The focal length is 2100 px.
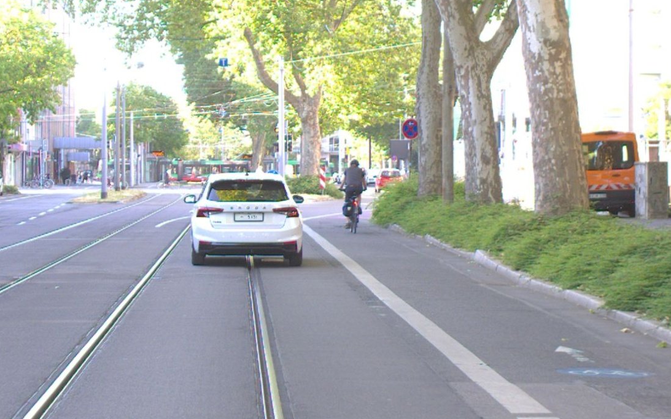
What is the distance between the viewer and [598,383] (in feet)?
51.0

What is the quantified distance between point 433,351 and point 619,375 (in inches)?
78.5

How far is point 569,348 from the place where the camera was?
1864cm

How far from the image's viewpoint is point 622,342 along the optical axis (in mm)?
19427

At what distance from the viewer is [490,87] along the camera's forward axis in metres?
43.8

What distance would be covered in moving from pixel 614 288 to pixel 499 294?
279 cm

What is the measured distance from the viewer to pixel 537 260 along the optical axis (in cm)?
3020

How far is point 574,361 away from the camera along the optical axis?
17.2m

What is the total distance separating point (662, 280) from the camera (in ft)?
70.3

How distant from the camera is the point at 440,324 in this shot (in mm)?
20790

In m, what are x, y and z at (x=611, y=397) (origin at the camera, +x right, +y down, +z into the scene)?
(1.88, 1.28, 14.40)

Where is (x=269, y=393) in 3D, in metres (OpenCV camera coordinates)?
(-0.44, 1.23, 14.12)

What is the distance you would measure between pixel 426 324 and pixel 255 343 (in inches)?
116

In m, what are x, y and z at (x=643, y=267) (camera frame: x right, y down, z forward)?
(3.46, 0.65, 23.75)

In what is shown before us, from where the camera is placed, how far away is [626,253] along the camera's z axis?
25.2 metres

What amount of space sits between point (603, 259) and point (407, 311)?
4.27 m

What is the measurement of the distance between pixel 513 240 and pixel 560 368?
1683 cm
